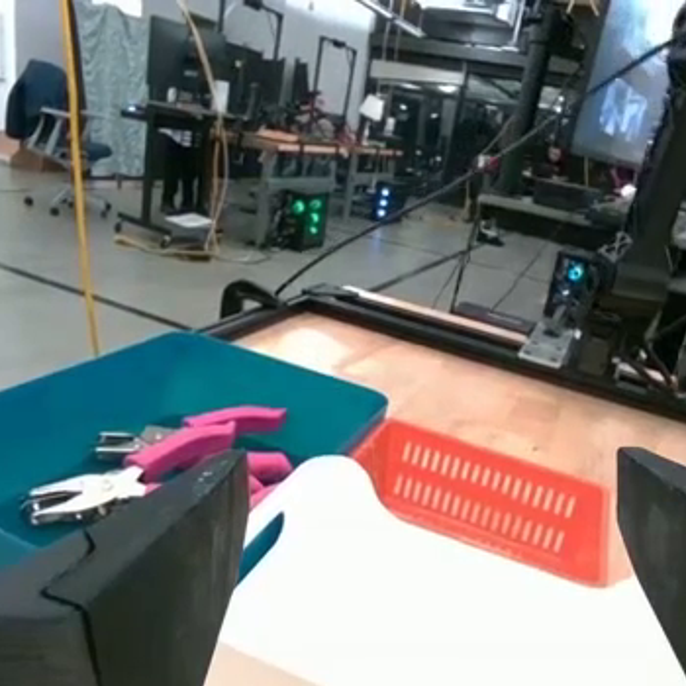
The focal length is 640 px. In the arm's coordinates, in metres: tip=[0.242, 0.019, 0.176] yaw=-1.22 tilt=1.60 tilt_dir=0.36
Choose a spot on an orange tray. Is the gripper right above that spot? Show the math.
Orange tray: pixel (471, 492)
Spot straight below the gripper: below the image
Error right in the image ≈ 0.091 m
Error up in the image ≈ 0.295 m
Image right, in the arm's axes = (cos(yaw), sin(yaw)) = (cos(-1.22), sin(-1.22)) = (0.344, -0.939)
Image up, in the arm's axes = (-sin(yaw), cos(yaw)) = (0.939, 0.344)
Move = error right × image right + error up × image up = 0.091 × (0.344, -0.939) + 0.295 × (0.939, 0.344) = (0.308, 0.016) m
Goal = tip + move = (0.242, 0.019) + (0.308, 0.016) = (0.550, 0.035) m
Length of the move = √(0.308² + 0.016²) = 0.308 m
Lined up (within 0.02 m)? 0.308 ≥ 0.02, so no
